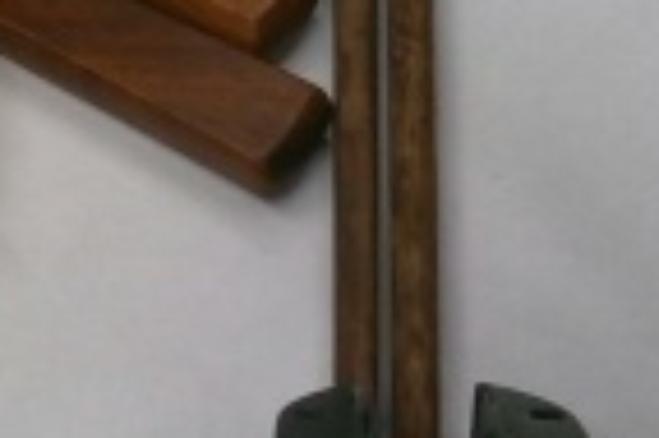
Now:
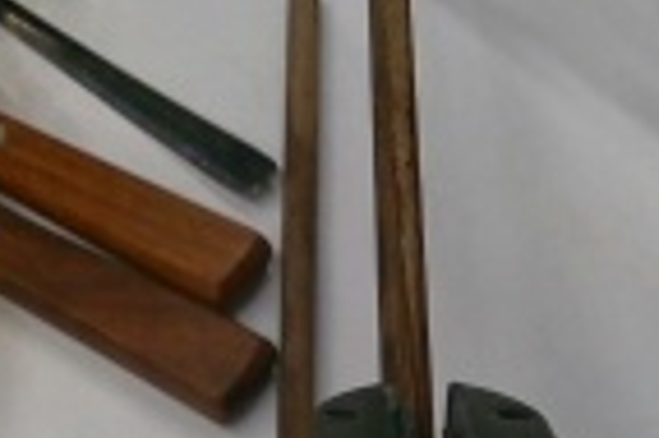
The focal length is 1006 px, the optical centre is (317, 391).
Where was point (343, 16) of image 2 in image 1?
out of view
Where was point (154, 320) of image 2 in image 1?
[177, 68]
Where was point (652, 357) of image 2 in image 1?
out of view
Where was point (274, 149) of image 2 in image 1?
out of view
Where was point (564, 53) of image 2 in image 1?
out of view
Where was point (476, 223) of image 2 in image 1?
out of view
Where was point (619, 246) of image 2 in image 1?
out of view
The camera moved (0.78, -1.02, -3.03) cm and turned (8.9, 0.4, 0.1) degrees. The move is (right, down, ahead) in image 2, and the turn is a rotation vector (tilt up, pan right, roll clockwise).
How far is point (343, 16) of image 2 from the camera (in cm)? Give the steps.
Same point in image 1: out of view, so can't triangulate
Estimated depth ~ 21.5 cm
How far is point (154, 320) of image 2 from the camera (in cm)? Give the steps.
Same point in image 1: (177, 68)
Lens distortion: small
Without the rotation = (177, 68) rotated by (-8.9, -0.4, -0.1) degrees = (175, 233)
Shift in y = 233 - 320 = -87 px
Pixels from centre = 233 - 391 = -158 px
Depth = (focal length * move down - pixels from centre * move ahead) / shift = (1006 * (-1.02) - (-158) * (-3.03)) / (-87) = (-1026.12 - 478.74) / (-87) = -1504.86 / (-87) = 17.3 cm
